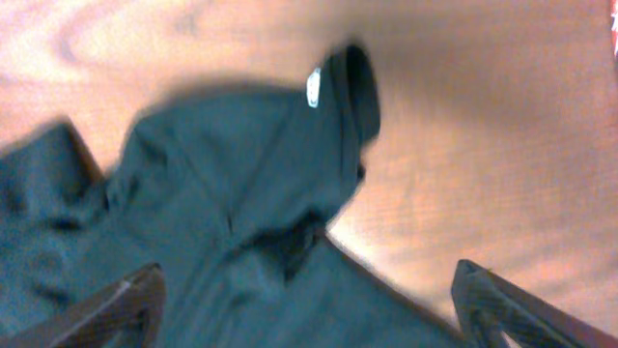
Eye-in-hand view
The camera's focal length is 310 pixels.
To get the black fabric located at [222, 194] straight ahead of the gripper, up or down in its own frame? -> down
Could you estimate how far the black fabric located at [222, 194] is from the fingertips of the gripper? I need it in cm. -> 16.4 centimeters
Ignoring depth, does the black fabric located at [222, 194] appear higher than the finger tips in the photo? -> yes
